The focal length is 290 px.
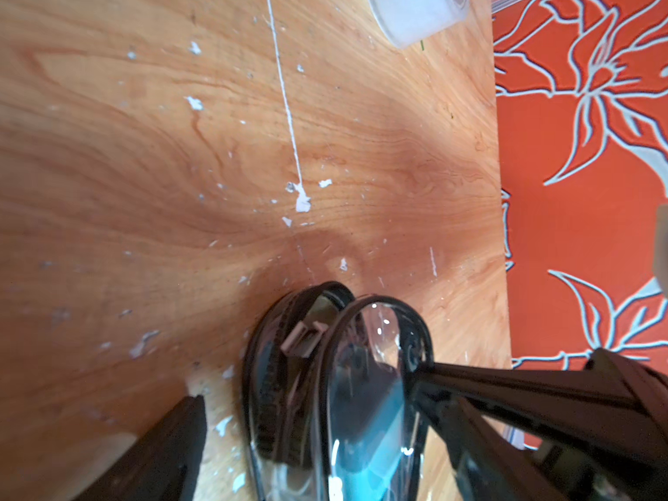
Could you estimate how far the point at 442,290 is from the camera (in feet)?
0.96

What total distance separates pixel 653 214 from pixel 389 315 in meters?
0.65

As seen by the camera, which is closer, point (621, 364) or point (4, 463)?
point (4, 463)

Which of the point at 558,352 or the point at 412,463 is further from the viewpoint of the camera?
the point at 558,352

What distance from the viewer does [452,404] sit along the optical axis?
0.09m

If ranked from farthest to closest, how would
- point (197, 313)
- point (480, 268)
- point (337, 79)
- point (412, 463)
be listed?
point (480, 268)
point (337, 79)
point (412, 463)
point (197, 313)

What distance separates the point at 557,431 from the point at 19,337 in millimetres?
165

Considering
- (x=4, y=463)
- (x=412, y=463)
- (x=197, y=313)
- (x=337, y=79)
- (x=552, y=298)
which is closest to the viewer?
(x=4, y=463)

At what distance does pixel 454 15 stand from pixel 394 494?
0.26 metres

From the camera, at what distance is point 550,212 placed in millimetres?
601

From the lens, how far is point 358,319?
11.1 centimetres

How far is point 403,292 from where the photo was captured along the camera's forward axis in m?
0.22

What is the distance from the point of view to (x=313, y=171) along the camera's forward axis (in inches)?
5.82

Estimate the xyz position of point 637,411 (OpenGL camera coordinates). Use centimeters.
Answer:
(11.0, -5.5, -11.2)

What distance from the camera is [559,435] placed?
11.0 centimetres

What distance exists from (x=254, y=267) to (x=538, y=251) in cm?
67.4

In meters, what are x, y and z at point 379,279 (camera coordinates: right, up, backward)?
(0.030, -0.018, -0.197)

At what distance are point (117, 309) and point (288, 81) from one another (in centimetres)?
11.2

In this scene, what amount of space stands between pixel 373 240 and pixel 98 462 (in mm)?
157

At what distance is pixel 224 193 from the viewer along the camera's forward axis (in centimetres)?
10.7

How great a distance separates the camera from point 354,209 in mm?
177

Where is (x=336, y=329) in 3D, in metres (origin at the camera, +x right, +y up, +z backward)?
(0.001, -0.026, -0.102)

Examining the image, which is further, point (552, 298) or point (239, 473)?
point (552, 298)
